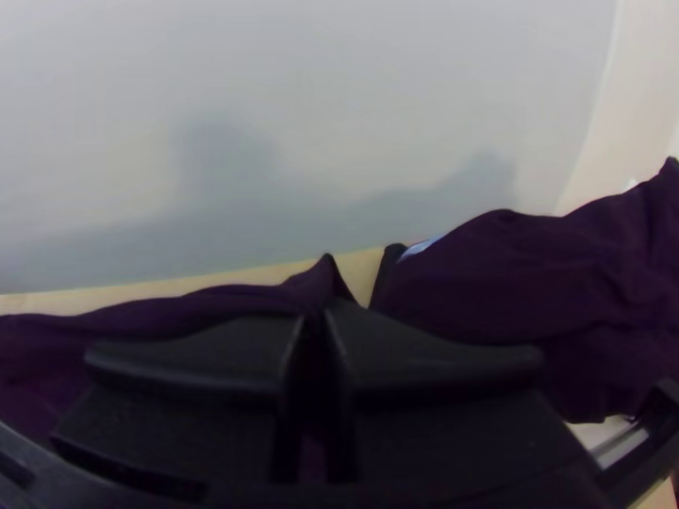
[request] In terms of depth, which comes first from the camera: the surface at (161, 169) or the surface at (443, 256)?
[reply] Out of the surface at (161, 169) and the surface at (443, 256), closest to the camera is the surface at (443, 256).
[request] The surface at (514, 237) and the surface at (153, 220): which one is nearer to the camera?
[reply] Between the surface at (514, 237) and the surface at (153, 220), the one more in the foreground is the surface at (514, 237).
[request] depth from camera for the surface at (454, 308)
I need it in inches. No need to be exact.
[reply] The z-distance from the camera to the surface at (454, 308) is 6 inches.
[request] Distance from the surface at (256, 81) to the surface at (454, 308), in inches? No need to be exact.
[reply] The direct distance between the surface at (454, 308) and the surface at (256, 81) works out to 9 inches.
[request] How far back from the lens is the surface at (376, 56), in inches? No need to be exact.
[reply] Along the camera's viewing axis, the surface at (376, 56) is 10 inches out.
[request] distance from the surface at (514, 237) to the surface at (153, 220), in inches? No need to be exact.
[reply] The actual distance between the surface at (514, 237) and the surface at (153, 220) is close to 12 inches.
